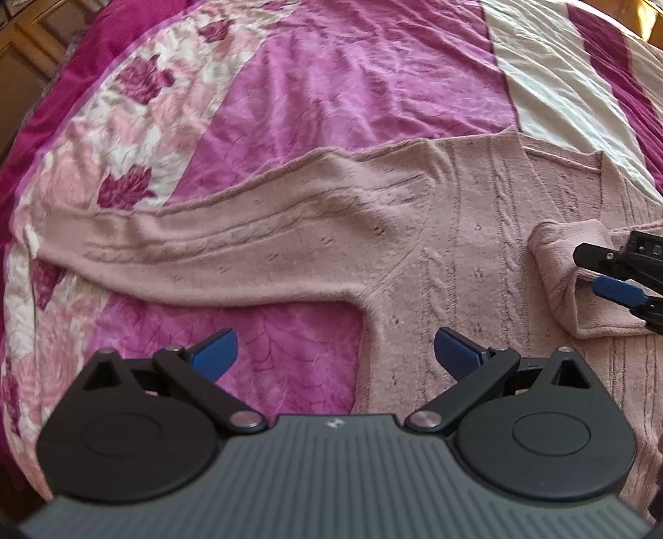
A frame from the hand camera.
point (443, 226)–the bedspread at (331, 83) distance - 25.6 cm
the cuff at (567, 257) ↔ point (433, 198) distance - 14.9 cm
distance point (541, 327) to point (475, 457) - 25.3 cm
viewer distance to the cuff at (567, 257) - 22.7 cm
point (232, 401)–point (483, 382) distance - 6.6 cm
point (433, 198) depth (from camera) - 29.8 cm
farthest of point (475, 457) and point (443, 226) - point (443, 226)
